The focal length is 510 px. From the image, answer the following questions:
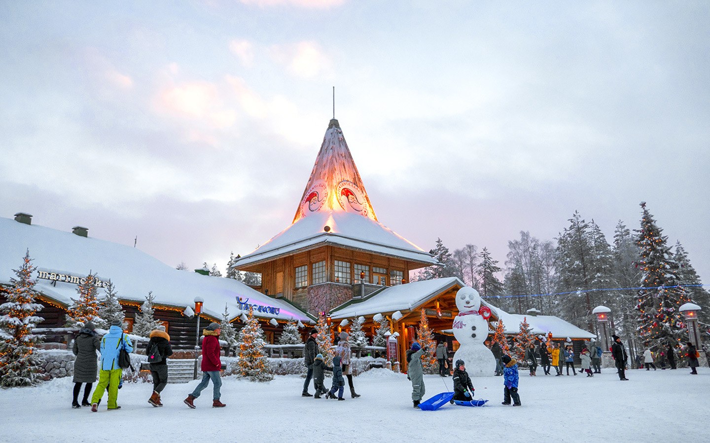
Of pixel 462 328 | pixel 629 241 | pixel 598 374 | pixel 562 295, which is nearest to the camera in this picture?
pixel 462 328

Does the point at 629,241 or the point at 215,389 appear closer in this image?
the point at 215,389

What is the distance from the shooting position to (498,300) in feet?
196

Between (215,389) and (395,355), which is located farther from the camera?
(395,355)

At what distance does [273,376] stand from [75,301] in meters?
7.03

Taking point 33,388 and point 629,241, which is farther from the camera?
point 629,241

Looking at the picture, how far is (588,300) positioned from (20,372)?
152ft

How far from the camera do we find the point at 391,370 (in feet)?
72.8

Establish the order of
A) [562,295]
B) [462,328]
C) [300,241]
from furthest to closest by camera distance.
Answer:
[562,295]
[300,241]
[462,328]

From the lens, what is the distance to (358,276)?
30.5m

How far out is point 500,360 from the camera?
68.5ft

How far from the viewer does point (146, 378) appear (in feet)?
51.6

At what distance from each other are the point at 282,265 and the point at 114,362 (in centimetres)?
2370

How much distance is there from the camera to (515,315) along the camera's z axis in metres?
40.8

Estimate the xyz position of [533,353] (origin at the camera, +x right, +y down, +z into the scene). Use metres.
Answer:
(7.89, 5.86, 22.72)

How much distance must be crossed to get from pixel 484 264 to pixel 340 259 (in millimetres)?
31255

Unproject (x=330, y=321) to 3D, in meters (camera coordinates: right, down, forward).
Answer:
(-1.23, 5.07, 25.94)

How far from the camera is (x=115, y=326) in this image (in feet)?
30.8

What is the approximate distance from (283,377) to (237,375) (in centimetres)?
196

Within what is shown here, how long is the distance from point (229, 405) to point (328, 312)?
18.0 metres

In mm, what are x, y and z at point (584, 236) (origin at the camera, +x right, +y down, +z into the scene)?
(23637, 1498, 52875)

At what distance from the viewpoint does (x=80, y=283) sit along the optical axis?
18.9m

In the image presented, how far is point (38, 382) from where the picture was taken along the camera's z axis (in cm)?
1376
